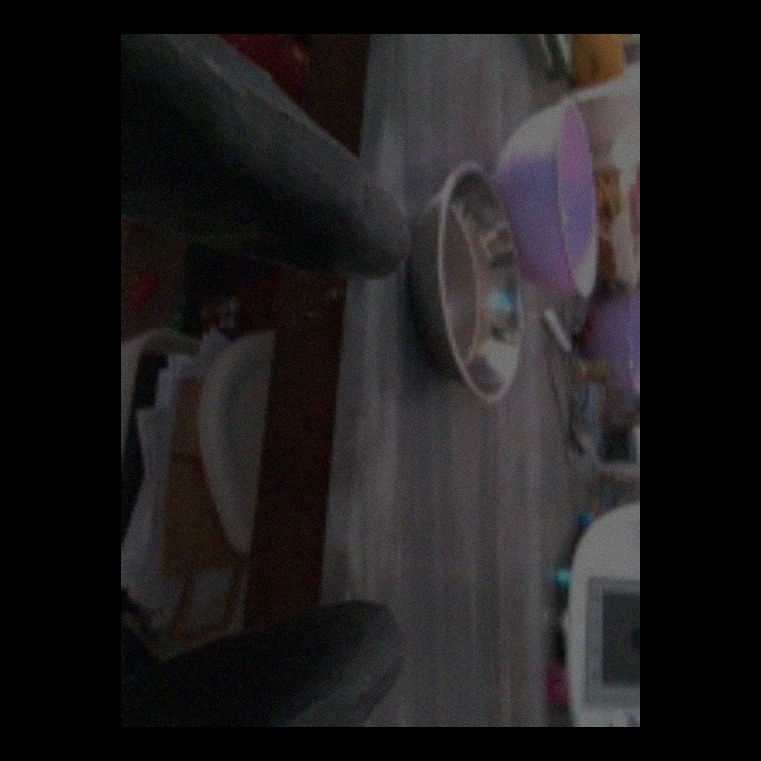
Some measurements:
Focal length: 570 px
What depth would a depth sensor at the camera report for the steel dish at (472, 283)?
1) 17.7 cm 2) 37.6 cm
2)
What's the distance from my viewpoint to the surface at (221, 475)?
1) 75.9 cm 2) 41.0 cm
1)
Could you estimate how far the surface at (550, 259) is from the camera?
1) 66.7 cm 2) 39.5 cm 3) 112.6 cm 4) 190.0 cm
2)
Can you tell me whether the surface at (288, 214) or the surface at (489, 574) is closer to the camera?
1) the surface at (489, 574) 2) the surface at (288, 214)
2)
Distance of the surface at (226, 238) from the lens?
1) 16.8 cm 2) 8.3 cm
2)
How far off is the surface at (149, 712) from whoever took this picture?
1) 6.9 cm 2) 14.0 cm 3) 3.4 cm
1)
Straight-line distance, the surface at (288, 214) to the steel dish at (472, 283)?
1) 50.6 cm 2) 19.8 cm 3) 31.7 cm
3)
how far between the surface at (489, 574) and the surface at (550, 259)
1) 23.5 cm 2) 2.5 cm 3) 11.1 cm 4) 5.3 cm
1)
